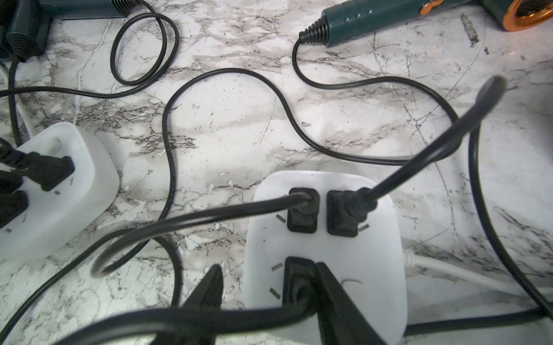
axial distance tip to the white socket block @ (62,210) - 2.4 inches
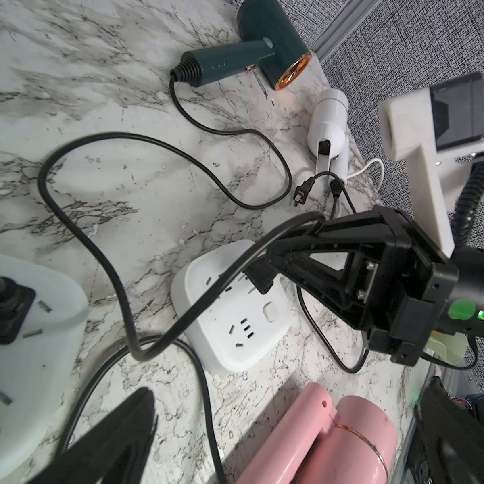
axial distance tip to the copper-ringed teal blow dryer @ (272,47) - 16.3 inches
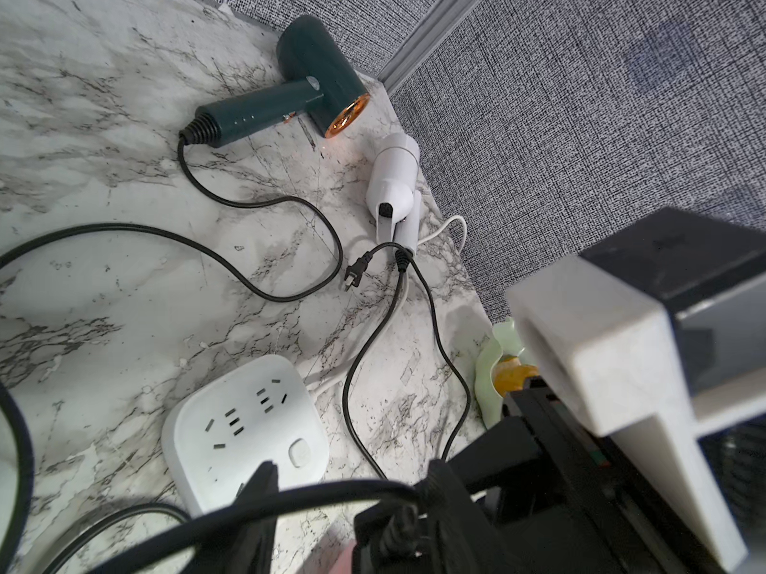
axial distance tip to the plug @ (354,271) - 10.4 inches
